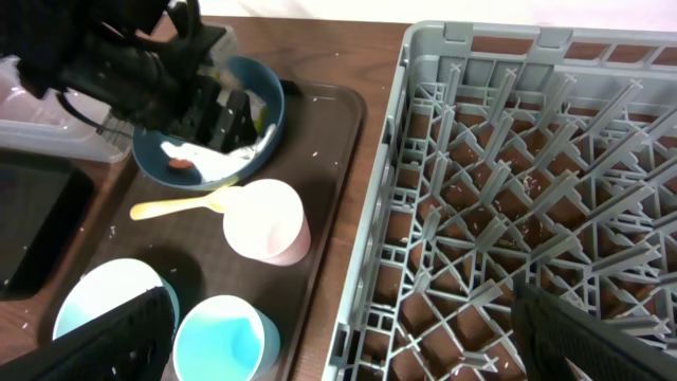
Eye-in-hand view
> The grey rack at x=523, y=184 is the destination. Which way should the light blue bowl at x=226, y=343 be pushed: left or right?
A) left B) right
B)
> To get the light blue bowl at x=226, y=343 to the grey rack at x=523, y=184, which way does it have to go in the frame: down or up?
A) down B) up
B)
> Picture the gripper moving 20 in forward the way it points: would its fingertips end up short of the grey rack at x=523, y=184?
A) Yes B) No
B)
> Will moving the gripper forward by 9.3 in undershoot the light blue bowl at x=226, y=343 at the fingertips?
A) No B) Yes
A)
